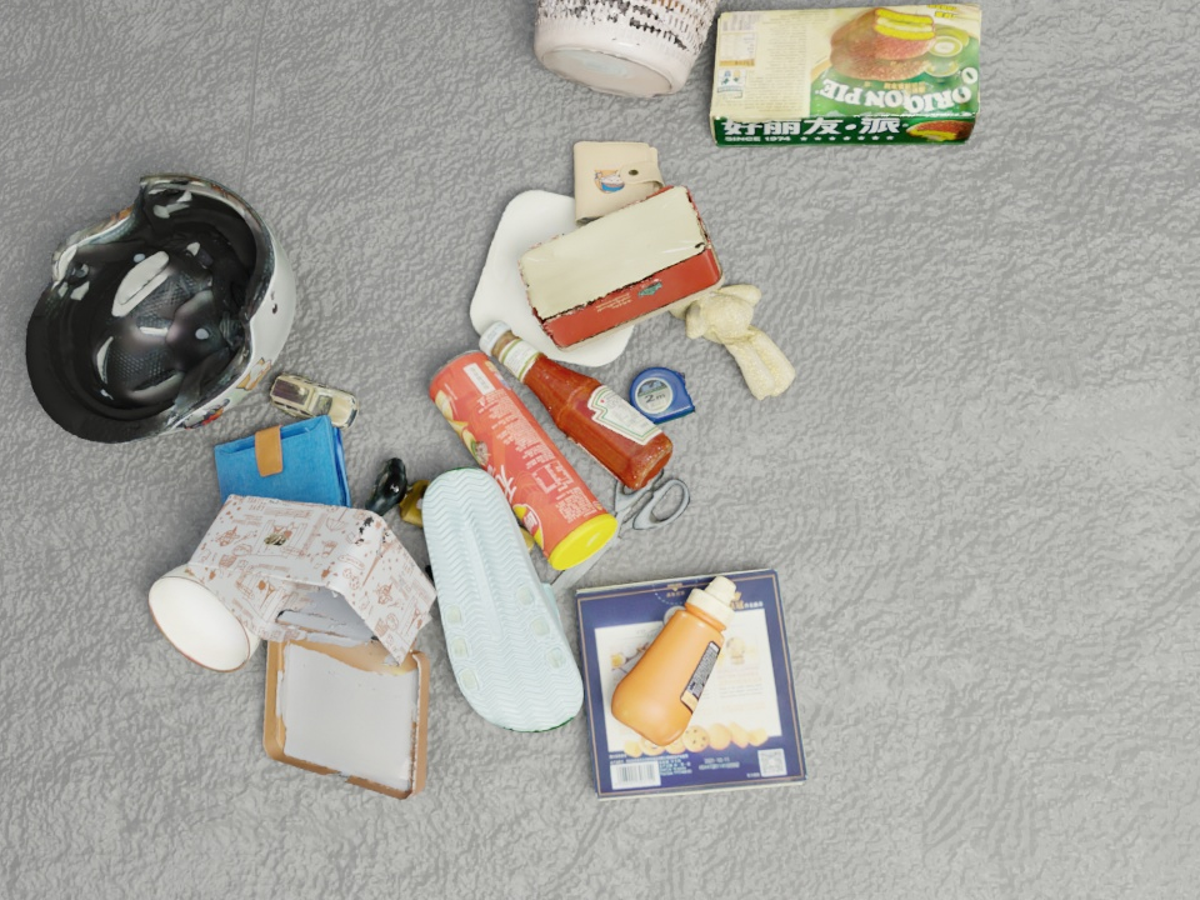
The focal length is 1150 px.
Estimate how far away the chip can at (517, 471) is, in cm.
105.7
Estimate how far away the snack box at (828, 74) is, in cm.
108.2
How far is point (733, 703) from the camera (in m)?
0.975
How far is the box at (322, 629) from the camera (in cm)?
100.5
